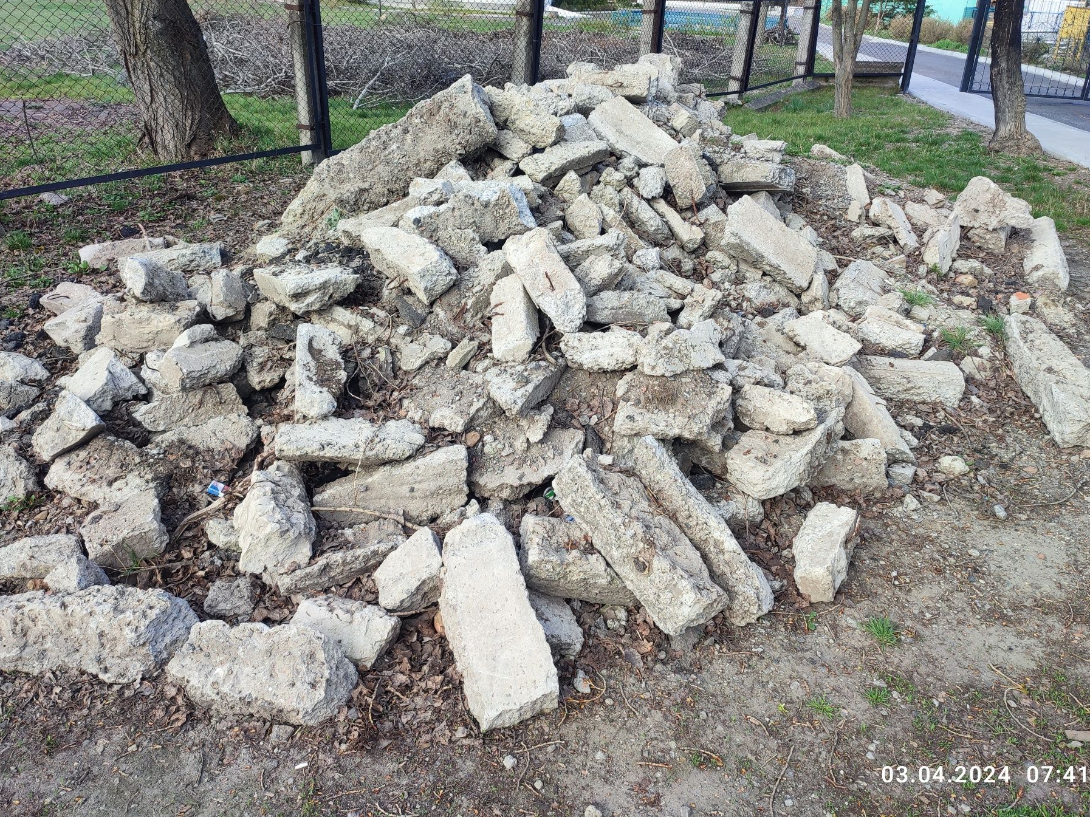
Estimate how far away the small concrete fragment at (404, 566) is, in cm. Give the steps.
Opposite edges: (419, 528), (419, 609)
Actual size ≈ 32.8 cm
Apparent size = 609 - 528 = 81 px
Focal length ≈ 790 px
Distance from the camera = focal length · actual size / apparent size = 790 · 32.8 / 81 = 319.9 cm
